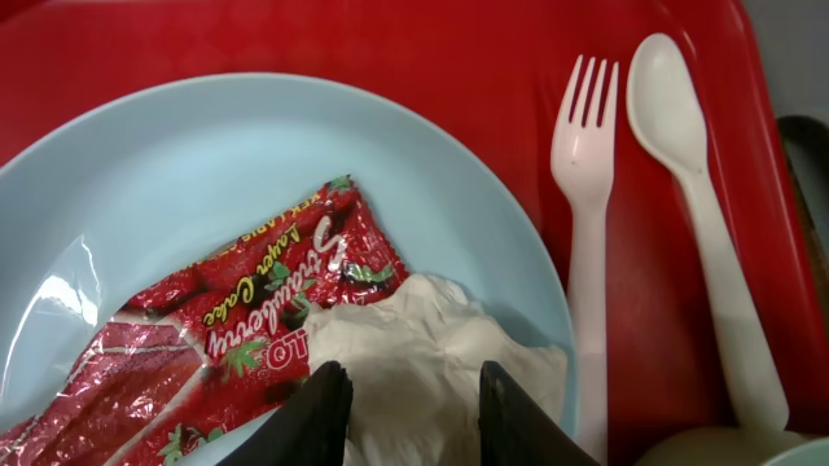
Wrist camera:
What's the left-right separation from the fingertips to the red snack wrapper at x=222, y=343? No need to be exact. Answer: Left by 2 in
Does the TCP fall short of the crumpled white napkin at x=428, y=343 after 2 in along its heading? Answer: No
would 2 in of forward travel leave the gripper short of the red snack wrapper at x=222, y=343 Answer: No
